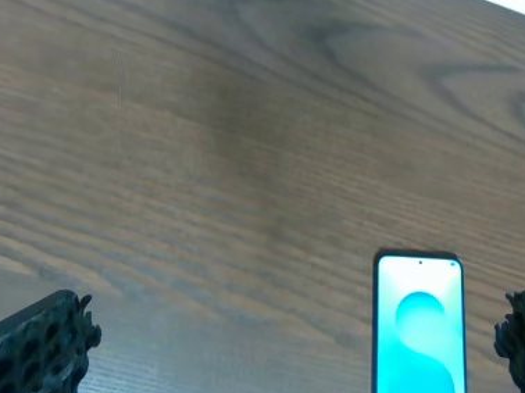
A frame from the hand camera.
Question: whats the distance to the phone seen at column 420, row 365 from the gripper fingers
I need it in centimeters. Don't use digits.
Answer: Thirty centimetres.

